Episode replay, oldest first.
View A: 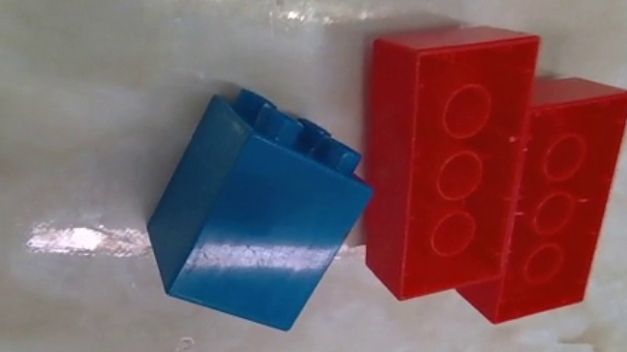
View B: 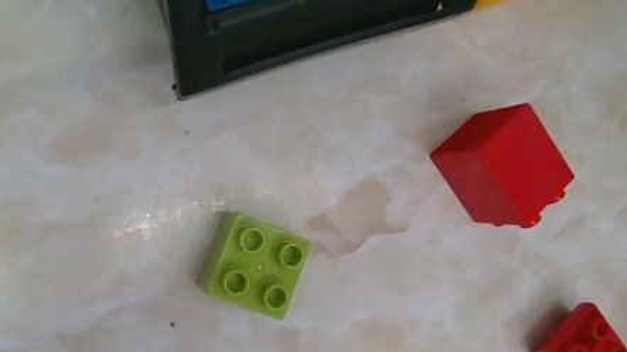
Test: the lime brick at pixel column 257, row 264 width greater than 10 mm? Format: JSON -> {"value": true}
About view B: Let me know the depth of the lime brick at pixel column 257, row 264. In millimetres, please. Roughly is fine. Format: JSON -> {"value_mm": 205}
